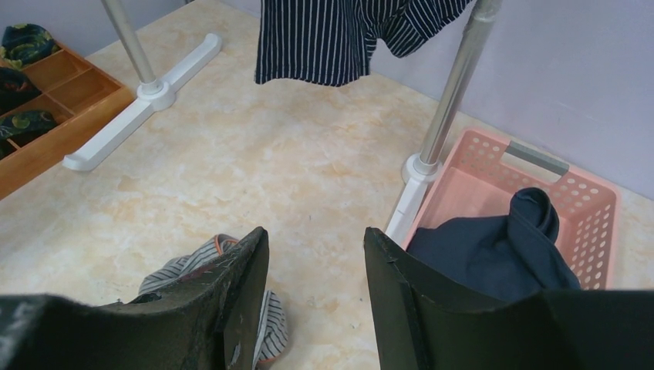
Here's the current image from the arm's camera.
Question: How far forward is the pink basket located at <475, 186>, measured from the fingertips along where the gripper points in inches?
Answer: 9.9

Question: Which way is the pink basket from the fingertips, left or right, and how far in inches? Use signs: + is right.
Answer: +9.2

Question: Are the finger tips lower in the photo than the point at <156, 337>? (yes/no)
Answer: No.

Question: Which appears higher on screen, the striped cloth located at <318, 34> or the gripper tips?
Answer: The striped cloth located at <318, 34>.

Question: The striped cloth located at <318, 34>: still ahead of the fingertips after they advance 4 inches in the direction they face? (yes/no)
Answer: Yes.

